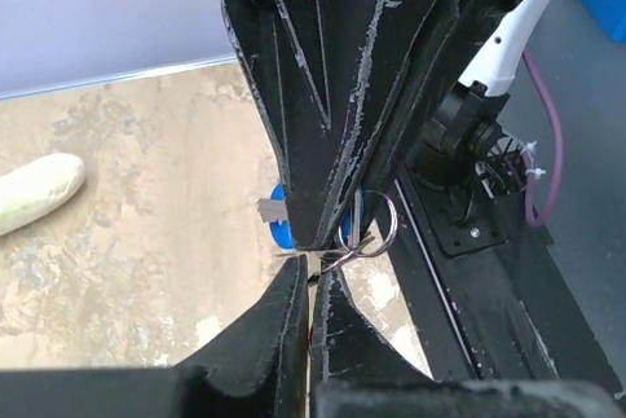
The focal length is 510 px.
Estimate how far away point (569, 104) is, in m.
0.61
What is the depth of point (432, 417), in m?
0.03
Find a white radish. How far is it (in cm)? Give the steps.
Pixel: (14, 194)
Opposite edges: (5, 174), (27, 224)
Size in pixels = √((27 − 5)² + (224 − 174)²) = 55 px
Physical size ≈ 5.2 cm
Distance = focal length × physical size ÷ size in pixels = 510 × 5.2 ÷ 55 = 48.2 cm
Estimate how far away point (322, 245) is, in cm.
14.1
